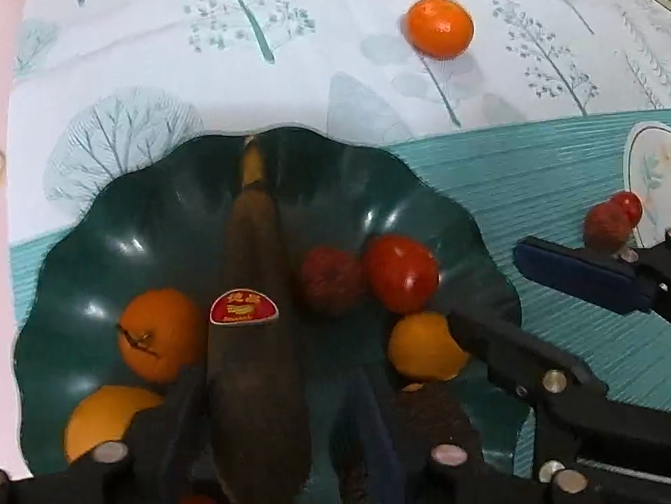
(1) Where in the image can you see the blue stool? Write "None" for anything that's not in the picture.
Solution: None
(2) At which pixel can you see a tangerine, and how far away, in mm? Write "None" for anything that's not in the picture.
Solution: (159, 331), 161 millimeters
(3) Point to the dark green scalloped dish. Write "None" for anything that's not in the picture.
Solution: (113, 229)
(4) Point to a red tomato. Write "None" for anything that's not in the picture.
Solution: (403, 274)
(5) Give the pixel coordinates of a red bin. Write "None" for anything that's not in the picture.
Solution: None
